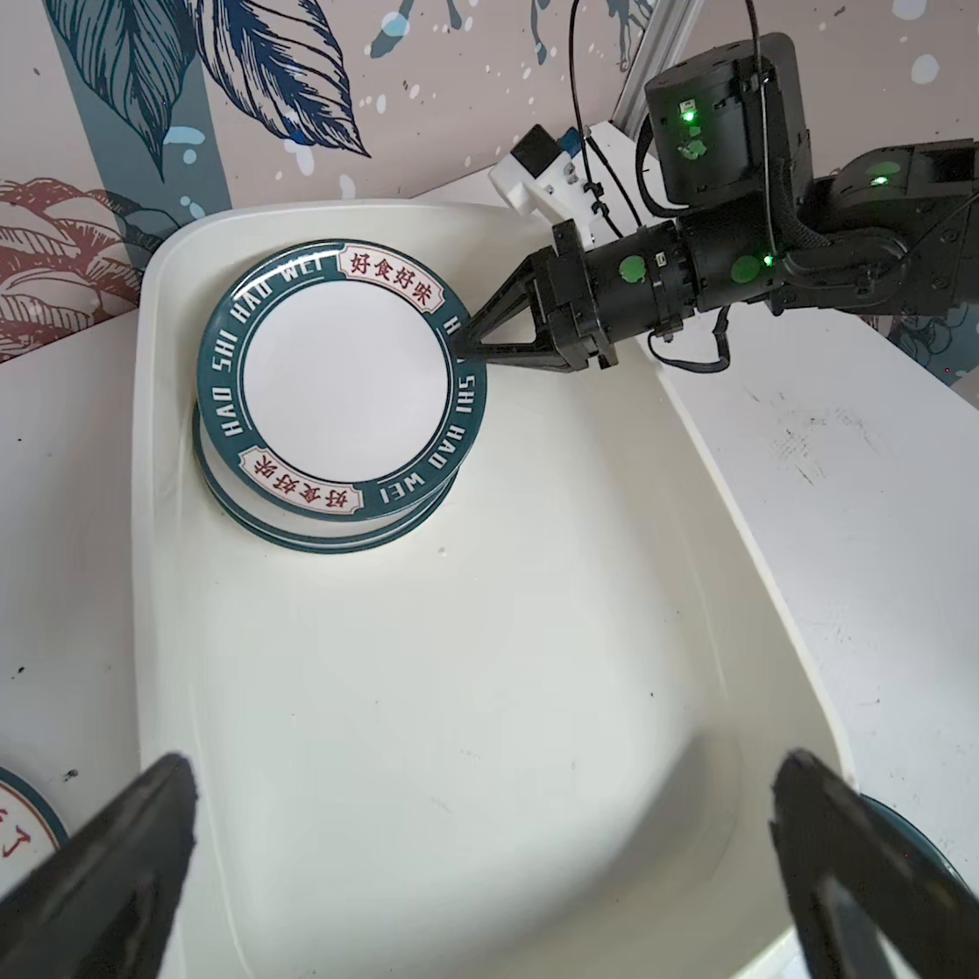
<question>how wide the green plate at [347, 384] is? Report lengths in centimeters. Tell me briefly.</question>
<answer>Somewhere near 18.4 cm.</answer>
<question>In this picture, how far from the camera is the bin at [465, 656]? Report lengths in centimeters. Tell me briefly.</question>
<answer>36.9 cm from the camera.</answer>
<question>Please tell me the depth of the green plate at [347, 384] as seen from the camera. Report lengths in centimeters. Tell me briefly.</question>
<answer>That's 39.7 cm.</answer>
